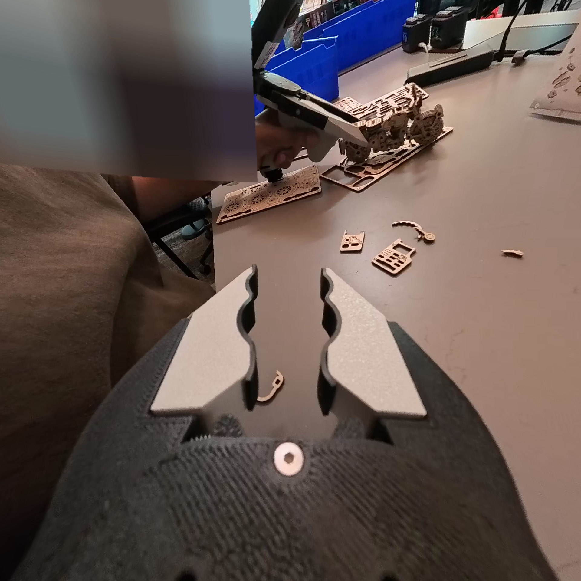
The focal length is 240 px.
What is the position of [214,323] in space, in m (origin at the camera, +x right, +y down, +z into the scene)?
(-0.028, 0.012, 0.091)

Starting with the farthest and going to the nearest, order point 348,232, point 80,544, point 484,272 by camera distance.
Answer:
1. point 348,232
2. point 484,272
3. point 80,544

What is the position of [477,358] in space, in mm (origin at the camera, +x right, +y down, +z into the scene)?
(118, 43, 153)

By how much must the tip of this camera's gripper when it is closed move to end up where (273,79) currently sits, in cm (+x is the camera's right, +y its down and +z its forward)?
(-2.2, -24.8, 15.1)

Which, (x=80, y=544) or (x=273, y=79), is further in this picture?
(x=273, y=79)

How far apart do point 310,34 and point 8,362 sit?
112.8 cm

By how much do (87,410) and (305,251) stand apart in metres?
0.220

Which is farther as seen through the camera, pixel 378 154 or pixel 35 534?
pixel 378 154

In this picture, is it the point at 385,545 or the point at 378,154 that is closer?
the point at 385,545

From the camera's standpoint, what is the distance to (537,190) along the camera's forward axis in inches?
8.70

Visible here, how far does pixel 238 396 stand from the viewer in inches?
2.73

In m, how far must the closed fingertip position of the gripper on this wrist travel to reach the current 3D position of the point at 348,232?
0.142

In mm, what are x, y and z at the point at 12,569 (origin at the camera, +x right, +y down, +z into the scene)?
(-148, 148, 130)

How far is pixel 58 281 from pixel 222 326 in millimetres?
152

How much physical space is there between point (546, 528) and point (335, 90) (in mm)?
735

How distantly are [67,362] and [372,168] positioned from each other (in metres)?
0.376

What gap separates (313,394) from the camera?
6.79 inches

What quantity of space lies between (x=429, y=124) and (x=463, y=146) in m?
0.050

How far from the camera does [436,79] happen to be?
1.463 ft

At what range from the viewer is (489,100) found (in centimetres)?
34.8

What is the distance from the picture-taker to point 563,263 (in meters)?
0.172

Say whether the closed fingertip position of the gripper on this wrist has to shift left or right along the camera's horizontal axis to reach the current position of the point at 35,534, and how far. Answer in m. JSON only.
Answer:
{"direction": "left", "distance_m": 0.137}

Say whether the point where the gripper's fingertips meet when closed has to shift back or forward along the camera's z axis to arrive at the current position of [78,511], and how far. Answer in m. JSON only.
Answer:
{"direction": "back", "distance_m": 0.107}

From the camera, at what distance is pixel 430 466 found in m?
0.052

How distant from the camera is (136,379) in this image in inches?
2.76

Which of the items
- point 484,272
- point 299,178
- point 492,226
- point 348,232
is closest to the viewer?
point 484,272

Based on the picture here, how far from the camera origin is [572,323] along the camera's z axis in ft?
0.488
